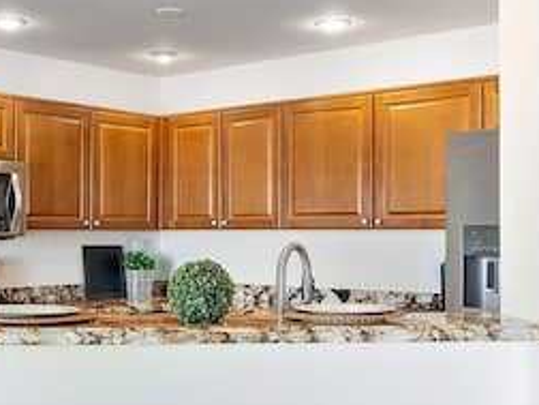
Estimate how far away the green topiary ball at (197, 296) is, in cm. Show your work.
Edges: (201, 258), (201, 326)
Real span ≈ 18.6 cm
Apparent span = 326 - 258 = 68 px
Focal length ≈ 920 px
Depth = focal length * real span / apparent span = 920 * 18.6 / 68 = 251.6 cm
